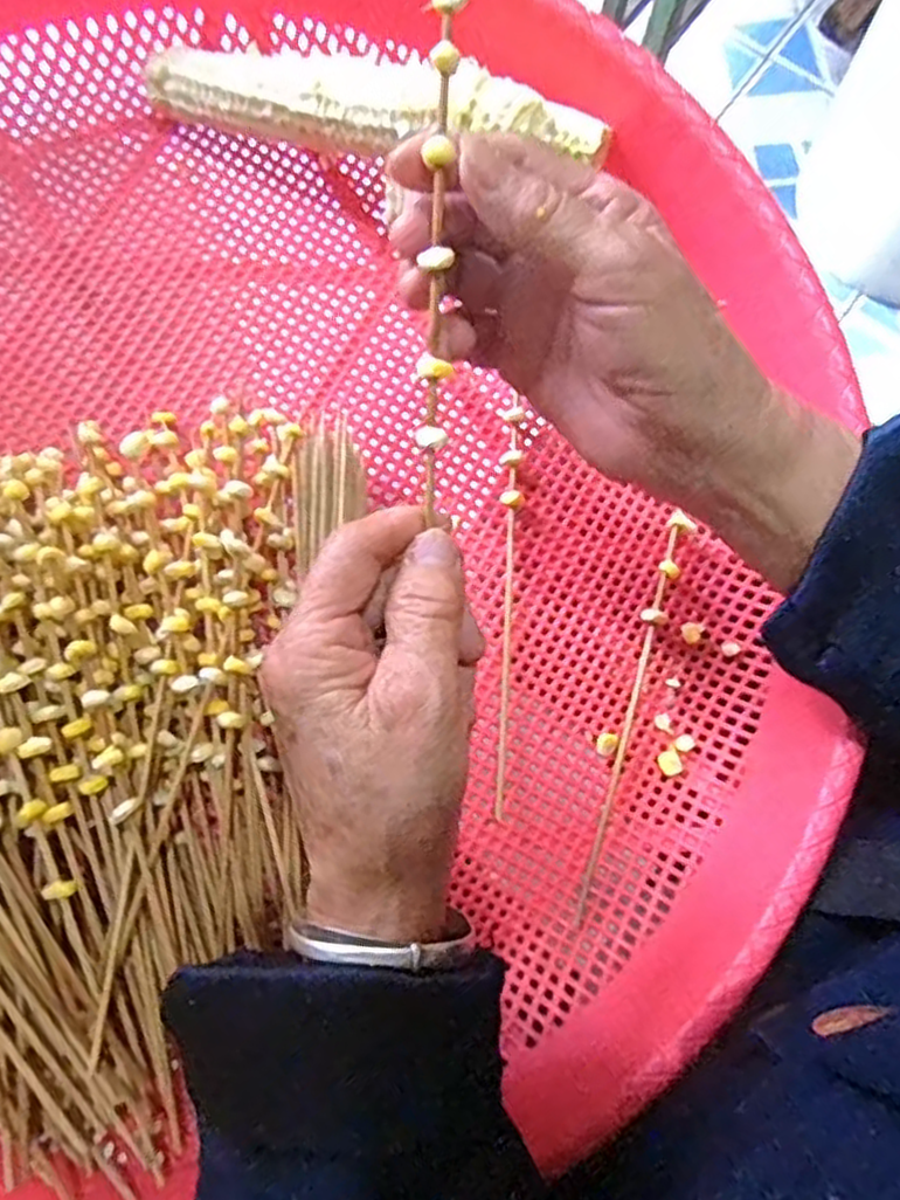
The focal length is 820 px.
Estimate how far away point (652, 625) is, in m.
0.351
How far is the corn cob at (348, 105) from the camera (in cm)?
33.7
